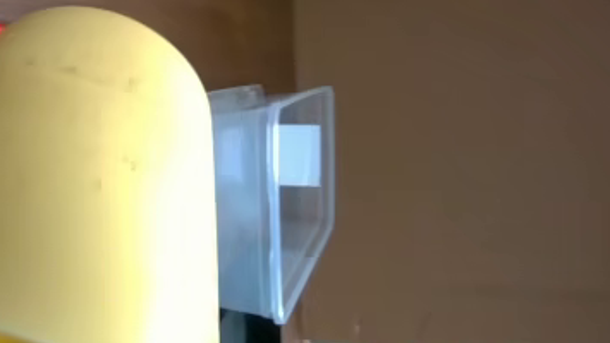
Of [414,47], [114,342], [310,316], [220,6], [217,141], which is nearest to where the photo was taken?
[114,342]

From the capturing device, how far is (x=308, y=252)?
2.030ft

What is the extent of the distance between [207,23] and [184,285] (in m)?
0.520

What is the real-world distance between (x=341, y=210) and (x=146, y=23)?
2.180ft

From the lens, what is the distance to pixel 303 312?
3.640 ft

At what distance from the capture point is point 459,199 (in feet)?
3.257

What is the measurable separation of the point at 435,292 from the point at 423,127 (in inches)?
11.69

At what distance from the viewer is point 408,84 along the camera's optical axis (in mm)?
970

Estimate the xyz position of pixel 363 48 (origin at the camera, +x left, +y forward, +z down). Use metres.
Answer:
(-0.094, 0.972, -0.206)

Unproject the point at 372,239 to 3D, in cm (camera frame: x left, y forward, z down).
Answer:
(-11.7, 104.1, 12.3)

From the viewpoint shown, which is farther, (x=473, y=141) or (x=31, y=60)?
(x=473, y=141)

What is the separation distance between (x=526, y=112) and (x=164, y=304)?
94.5cm

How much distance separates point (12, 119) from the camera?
0.271ft

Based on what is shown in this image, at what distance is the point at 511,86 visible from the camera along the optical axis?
3.078ft

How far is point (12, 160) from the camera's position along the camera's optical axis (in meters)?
0.076

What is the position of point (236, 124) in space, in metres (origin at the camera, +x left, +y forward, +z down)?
(0.053, 0.423, -0.036)

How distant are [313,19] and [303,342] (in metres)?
0.619

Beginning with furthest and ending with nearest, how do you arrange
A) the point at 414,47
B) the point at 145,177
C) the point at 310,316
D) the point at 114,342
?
the point at 310,316 → the point at 414,47 → the point at 145,177 → the point at 114,342

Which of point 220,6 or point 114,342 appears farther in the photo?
point 220,6

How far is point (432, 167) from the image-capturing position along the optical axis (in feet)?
3.248

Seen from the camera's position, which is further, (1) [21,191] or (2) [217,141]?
(2) [217,141]

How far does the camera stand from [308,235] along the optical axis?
0.669 meters

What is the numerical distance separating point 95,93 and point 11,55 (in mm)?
20
